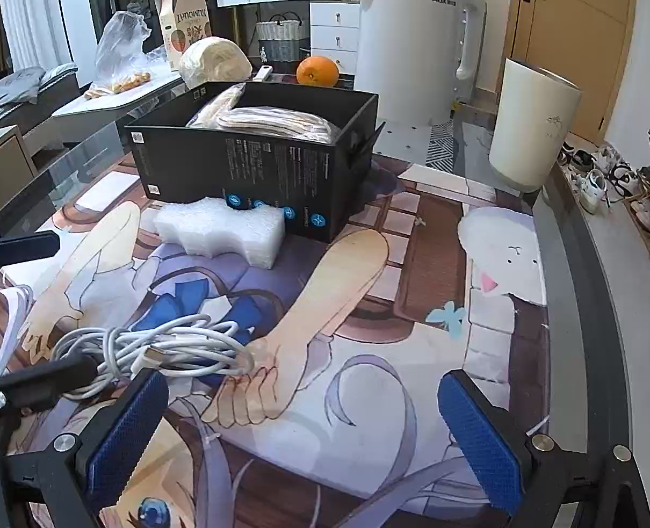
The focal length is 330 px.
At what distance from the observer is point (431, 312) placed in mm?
190

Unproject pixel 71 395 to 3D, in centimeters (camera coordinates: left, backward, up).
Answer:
(14.4, -13.5, -7.3)

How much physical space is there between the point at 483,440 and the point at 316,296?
0.134 metres

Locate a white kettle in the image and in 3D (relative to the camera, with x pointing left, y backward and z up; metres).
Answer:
[417,43], at (-0.115, -0.324, 0.267)

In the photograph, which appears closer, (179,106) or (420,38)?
(179,106)

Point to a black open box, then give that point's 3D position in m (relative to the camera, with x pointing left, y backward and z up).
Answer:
(255, 157), at (0.042, -0.194, 0.067)

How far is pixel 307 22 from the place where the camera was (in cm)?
168.2

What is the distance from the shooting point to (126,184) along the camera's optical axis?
0.283 meters

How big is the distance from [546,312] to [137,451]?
240 millimetres

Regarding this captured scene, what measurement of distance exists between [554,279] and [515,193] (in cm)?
11.7

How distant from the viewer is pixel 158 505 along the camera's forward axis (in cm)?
10.6

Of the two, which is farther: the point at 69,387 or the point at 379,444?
the point at 379,444

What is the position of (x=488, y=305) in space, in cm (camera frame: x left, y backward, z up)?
(-10.6, -19.4, -2.6)

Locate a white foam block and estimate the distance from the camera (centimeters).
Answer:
(218, 228), 20.4 centimeters

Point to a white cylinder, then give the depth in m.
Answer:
[532, 123], 0.245 m

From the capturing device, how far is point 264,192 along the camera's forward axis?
8.37 inches

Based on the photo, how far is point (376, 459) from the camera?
0.428 feet

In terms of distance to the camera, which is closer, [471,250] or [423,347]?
[423,347]

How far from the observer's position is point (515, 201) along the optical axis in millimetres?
282

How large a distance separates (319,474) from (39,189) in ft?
1.508

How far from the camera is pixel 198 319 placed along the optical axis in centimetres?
16.2
